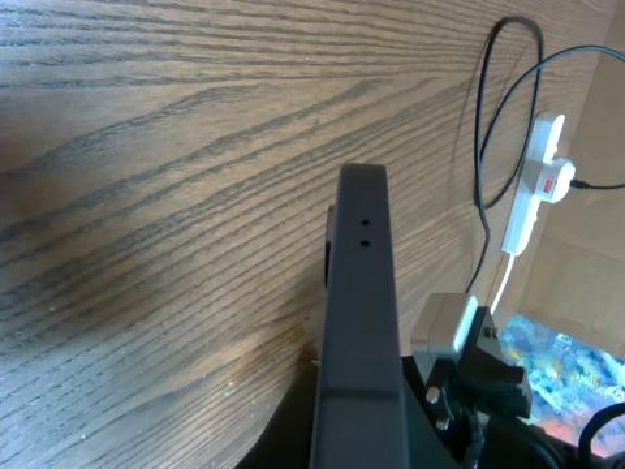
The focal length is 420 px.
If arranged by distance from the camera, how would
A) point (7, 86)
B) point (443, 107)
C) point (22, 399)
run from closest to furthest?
point (7, 86), point (22, 399), point (443, 107)

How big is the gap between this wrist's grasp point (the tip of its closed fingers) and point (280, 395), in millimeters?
186

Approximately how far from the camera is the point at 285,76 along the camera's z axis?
0.597 ft

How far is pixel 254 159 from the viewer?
184 mm

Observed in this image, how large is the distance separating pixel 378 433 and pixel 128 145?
0.394 feet

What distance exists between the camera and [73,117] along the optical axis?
4.93 inches

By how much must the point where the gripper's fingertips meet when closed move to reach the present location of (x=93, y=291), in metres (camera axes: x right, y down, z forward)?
(-0.079, -0.015, 0.053)

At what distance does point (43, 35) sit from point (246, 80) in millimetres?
70

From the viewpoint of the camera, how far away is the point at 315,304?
26.2 centimetres

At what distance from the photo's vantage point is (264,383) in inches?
9.76

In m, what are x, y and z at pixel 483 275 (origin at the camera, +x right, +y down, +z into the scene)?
(0.243, 0.058, 0.588)

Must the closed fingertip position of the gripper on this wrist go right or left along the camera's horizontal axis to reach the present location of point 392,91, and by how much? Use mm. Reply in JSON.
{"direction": "right", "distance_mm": 44}

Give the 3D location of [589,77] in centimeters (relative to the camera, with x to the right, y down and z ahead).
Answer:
(50.4, -28.6, 73.9)

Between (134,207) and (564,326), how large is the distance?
105.2 centimetres

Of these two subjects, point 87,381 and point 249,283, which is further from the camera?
point 249,283

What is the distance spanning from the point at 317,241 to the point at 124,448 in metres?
0.134

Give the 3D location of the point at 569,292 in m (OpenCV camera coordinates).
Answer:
(0.578, 0.130, 0.917)

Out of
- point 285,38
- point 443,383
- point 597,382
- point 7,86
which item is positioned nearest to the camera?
point 7,86

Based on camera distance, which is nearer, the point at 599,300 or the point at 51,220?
the point at 51,220

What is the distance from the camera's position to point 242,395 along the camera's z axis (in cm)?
23.6

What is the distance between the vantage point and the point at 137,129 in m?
0.141

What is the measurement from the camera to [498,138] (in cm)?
43.4

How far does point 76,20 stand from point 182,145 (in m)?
0.049

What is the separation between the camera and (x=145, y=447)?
19.1 cm

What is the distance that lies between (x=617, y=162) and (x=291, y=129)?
84.8 centimetres

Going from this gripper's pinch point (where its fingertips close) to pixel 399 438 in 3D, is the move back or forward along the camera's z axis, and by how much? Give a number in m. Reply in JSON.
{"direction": "back", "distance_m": 0.035}
